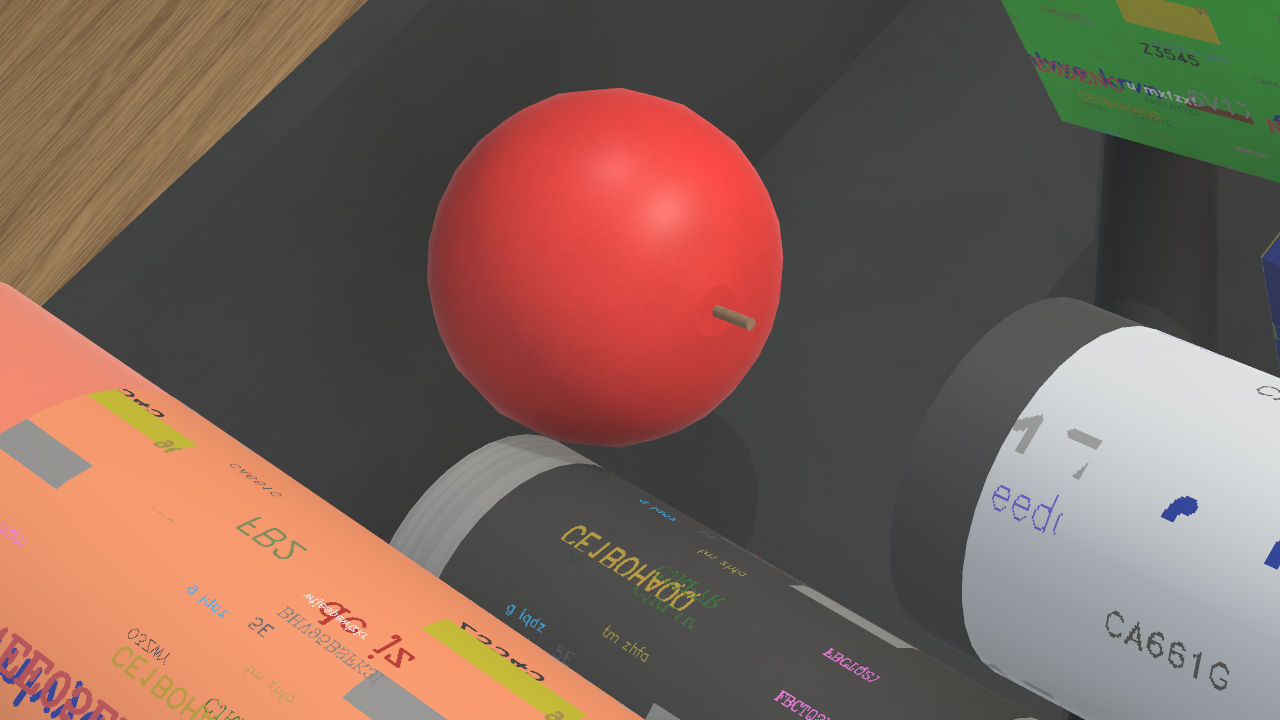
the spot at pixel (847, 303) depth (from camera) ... 58.6 centimetres
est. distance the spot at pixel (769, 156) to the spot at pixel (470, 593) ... 18.5 centimetres
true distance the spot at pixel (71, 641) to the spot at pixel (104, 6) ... 154.3 centimetres
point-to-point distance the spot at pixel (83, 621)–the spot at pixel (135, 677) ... 1.2 centimetres
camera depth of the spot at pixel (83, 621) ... 34.4 centimetres
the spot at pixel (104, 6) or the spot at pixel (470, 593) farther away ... the spot at pixel (104, 6)
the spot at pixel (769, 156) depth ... 62.4 centimetres
